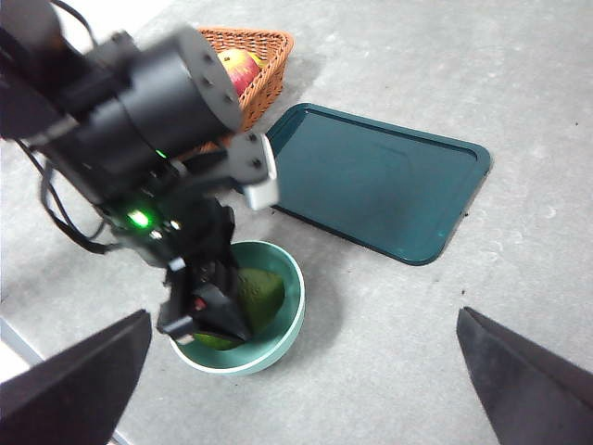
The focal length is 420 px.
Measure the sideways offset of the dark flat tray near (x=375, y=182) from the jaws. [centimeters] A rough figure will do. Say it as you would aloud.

Right: eight centimetres.

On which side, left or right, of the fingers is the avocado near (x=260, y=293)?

Left.

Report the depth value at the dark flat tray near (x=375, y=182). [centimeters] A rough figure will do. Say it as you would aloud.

Forty-six centimetres.

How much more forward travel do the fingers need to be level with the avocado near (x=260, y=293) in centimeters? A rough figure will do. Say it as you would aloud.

Nineteen centimetres.

